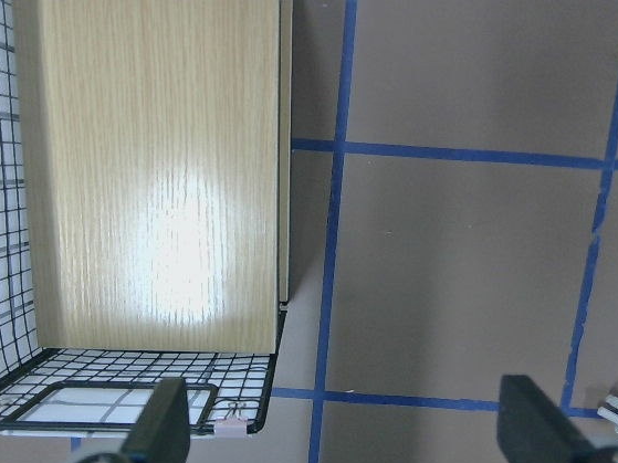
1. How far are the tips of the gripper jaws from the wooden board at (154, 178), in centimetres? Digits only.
29.5
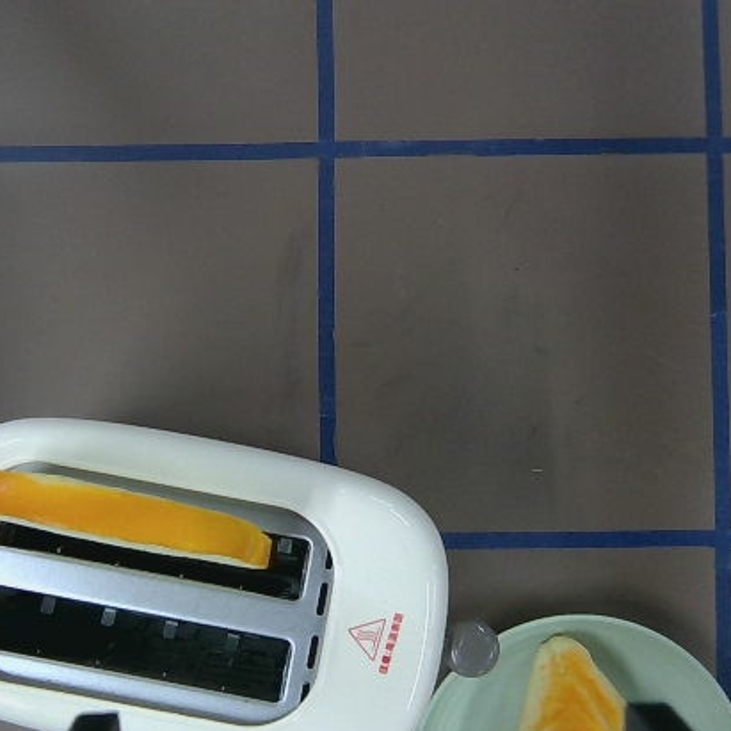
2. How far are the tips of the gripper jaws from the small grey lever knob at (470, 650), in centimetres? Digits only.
20.4
